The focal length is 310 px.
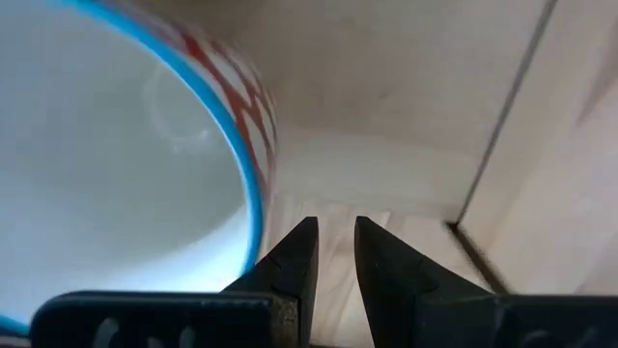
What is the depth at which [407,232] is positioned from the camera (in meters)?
0.24

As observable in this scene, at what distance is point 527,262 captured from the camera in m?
0.25

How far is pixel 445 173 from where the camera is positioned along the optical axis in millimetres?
175

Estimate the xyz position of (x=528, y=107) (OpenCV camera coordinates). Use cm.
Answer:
(14.2, -4.5, 20.2)

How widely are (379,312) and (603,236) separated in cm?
26.6

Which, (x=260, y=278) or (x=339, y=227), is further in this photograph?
(x=339, y=227)

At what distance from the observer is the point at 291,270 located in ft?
0.22

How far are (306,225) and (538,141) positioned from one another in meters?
0.20

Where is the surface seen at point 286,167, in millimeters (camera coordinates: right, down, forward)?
(-14, -5, 174)

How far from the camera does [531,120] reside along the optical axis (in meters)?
0.20

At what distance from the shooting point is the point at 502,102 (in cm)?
15.9

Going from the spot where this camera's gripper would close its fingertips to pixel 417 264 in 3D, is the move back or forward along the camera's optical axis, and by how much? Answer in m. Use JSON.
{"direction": "back", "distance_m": 0.039}

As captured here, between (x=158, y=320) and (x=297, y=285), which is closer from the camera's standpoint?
(x=158, y=320)

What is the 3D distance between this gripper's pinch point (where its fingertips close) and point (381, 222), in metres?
0.14

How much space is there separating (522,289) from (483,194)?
4.11 inches

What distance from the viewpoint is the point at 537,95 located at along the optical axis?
0.653 ft

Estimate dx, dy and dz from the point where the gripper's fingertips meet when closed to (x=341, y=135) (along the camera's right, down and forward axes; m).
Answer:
(0.006, -0.041, 0.057)

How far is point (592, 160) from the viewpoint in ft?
0.71

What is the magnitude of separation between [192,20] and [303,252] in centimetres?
12.4

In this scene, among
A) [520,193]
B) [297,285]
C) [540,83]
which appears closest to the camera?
[297,285]

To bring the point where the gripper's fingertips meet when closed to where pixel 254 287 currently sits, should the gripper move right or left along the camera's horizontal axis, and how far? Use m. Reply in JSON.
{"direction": "left", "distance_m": 0.021}

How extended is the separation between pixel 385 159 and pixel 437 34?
0.07 metres

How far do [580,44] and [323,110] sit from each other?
0.17 m

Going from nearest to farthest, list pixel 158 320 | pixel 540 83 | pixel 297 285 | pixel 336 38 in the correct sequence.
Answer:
pixel 158 320
pixel 297 285
pixel 336 38
pixel 540 83

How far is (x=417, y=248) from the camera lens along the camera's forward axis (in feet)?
0.81

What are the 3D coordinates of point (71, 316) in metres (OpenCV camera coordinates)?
(-0.027, 0.015, 0.034)

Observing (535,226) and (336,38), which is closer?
(336,38)
